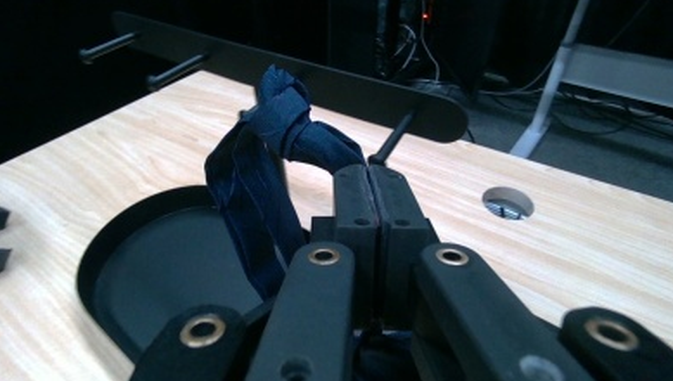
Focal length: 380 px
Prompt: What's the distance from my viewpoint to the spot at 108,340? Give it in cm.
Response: 28.8

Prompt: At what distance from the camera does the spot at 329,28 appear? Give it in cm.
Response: 142.0

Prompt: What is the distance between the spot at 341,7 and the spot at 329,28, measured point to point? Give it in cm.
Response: 8.6

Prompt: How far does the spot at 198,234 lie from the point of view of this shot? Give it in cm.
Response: 36.2

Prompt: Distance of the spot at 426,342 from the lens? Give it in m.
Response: 0.076

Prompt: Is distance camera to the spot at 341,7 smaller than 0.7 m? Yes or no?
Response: no

